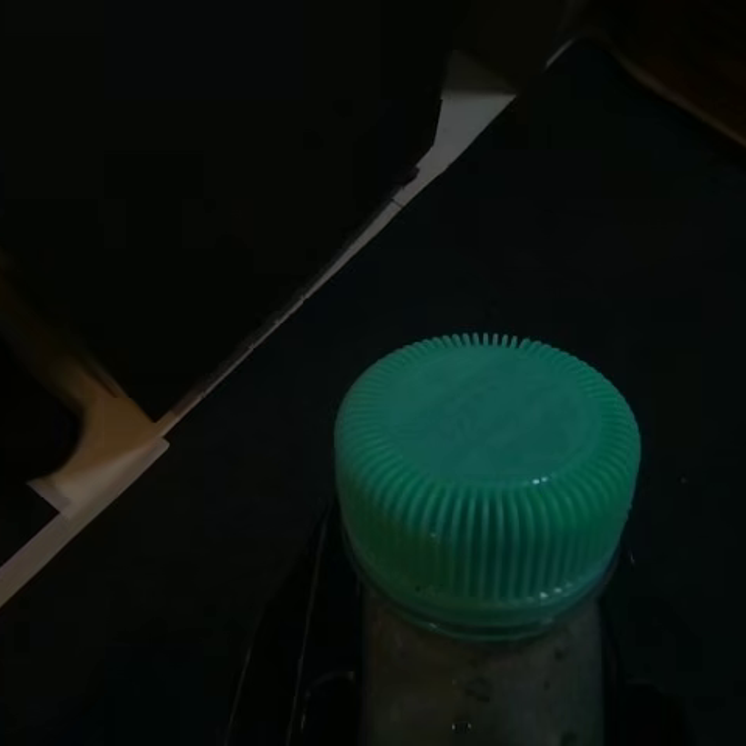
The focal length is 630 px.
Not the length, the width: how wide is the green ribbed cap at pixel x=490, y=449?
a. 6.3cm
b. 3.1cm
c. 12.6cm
b
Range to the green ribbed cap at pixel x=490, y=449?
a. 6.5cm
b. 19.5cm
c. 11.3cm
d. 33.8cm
a
